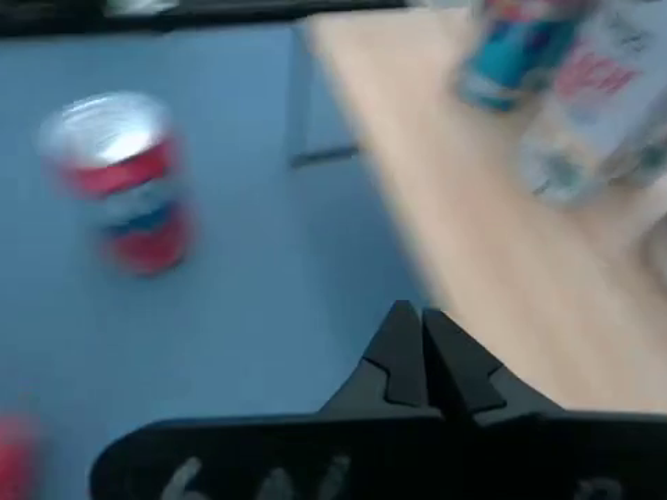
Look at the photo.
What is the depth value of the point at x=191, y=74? 49.3 cm.
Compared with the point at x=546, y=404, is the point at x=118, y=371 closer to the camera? No.
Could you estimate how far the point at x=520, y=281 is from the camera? 21.7 cm.
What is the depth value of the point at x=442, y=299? 21.1 cm.
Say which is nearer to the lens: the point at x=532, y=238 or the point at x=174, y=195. The point at x=532, y=238.
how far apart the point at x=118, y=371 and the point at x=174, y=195 12.9 cm.
